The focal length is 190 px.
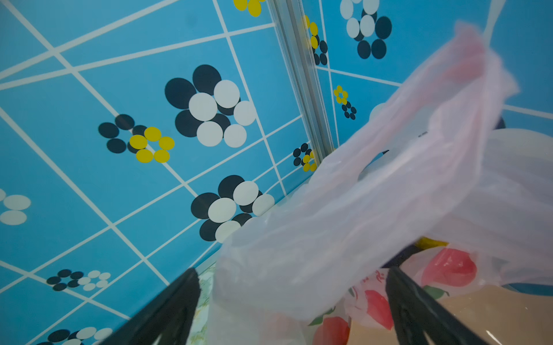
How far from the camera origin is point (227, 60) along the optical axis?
300mm

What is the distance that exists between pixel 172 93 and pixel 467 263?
0.383 metres

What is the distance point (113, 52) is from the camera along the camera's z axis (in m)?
0.234

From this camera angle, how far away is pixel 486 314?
0.621ft

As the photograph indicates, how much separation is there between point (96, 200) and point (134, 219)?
0.188 feet

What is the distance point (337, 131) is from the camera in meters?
0.398

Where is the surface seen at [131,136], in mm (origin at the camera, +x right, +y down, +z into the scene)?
(-228, -40, 274)

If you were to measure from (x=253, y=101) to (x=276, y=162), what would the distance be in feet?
0.427

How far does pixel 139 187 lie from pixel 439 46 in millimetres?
423

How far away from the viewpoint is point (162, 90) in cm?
27.3

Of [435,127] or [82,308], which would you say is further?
[82,308]

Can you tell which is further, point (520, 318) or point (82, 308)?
point (82, 308)

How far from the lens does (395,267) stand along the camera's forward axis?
8.9 centimetres

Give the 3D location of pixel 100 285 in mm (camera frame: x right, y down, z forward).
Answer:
(-322, 187, 325)

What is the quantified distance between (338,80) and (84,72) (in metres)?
0.335

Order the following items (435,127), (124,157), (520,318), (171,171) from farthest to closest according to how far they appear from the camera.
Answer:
(171,171)
(124,157)
(520,318)
(435,127)

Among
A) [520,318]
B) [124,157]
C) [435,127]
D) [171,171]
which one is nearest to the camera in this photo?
[435,127]

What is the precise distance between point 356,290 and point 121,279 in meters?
0.400

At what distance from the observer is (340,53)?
0.286 metres

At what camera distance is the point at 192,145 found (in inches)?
12.65

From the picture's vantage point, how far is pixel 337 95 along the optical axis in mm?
339

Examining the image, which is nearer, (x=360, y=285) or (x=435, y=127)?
(x=435, y=127)

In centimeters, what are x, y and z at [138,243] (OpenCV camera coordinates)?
(-26.4, 12.3, 33.3)
